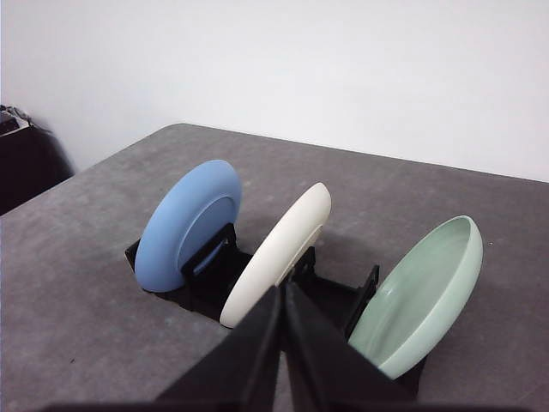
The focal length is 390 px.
how far is the point at (358, 81) from the point at (242, 178) in real life
Answer: 302 mm
What's the distance from my viewpoint to the point at (91, 325)?
Answer: 544 mm
Tell me the distance from the viewpoint to the point at (135, 245).
Answer: 548 mm
Which is closer to where the photo was taken from, the point at (208, 379) or the point at (358, 81)?
Answer: the point at (208, 379)
Work out which of the point at (533, 24) and the point at (242, 178) is closer to the camera.
Answer: the point at (533, 24)
Depth reading at the point at (441, 148)?
Answer: 741 mm
